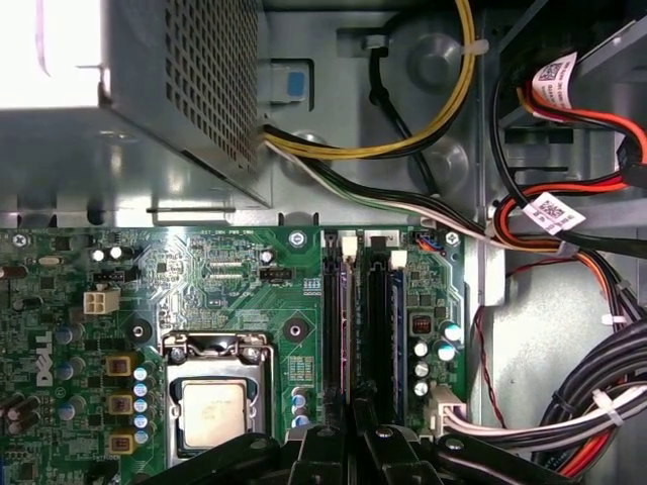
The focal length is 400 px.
**Give an estimate of the distance between the point at (308, 240) and the point at (473, 432). Measure in mm.**
Around 105 millimeters, point to point.

**distance camera the point at (298, 96)
Measure in mm.**
Its depth is about 199 millimeters.

**Tell me whether the point at (308, 240) is closer to the camera than the point at (473, 432).**
no

**Along the viewing direction, how far away is the point at (196, 338), in mm?**
Looks like 188 millimeters.

**Guess how far the point at (486, 306) is from the lens. Measure in mm.**
It's roughly 201 millimeters from the lens.

**Less than 270 millimeters between the lens and the point at (422, 417)?**
yes

**dist the point at (422, 417) to the point at (491, 22), in mm?**
Roughly 190 millimeters.

**At what distance from the camera does the point at (491, 22) appear, in mm?**
I'd estimate 192 millimeters.

